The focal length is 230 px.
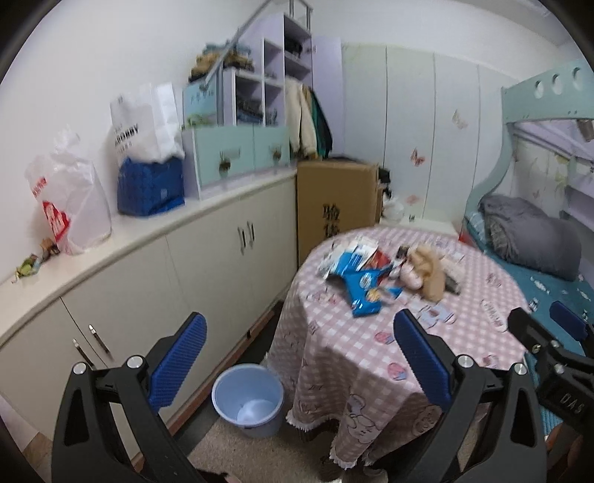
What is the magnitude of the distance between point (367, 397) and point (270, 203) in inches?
39.23

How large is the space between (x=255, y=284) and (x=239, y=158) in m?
0.627

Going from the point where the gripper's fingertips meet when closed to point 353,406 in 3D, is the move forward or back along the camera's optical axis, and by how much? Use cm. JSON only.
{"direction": "forward", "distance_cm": 16.4}

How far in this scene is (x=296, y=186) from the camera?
4.430 ft

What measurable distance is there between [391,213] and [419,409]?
155.3 centimetres

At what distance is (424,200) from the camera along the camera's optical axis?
165.7 centimetres

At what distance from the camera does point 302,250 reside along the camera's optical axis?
150.0cm

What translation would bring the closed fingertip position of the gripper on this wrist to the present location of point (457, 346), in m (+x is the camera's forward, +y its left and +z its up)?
(0.145, -0.254, -0.122)

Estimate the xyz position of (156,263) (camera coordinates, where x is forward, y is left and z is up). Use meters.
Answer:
(0.585, 0.427, -0.046)

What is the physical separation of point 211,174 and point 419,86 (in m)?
1.674

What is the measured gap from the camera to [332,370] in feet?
1.125

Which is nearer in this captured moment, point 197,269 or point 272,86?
point 197,269

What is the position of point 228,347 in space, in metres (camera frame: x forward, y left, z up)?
(0.992, 0.342, -0.477)

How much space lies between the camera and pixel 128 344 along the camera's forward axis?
19.54 inches

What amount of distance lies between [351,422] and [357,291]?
23.7cm

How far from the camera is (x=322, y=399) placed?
1.305ft

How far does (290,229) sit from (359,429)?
120.2 cm

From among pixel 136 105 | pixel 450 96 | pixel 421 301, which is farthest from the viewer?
pixel 450 96

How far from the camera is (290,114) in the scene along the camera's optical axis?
4.173 feet

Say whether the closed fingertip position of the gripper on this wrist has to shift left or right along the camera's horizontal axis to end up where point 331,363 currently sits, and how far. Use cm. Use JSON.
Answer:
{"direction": "right", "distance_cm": 5.2}

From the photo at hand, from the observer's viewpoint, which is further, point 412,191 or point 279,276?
point 412,191

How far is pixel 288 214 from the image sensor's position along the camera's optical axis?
1339 mm

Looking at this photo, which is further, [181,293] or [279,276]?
[279,276]

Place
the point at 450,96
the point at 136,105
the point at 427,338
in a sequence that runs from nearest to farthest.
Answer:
the point at 427,338
the point at 136,105
the point at 450,96

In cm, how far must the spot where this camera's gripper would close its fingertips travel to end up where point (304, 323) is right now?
27.8

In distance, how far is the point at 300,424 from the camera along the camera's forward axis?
45.5 centimetres

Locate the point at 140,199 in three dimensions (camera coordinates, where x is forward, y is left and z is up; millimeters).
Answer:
(660, 564, 175)
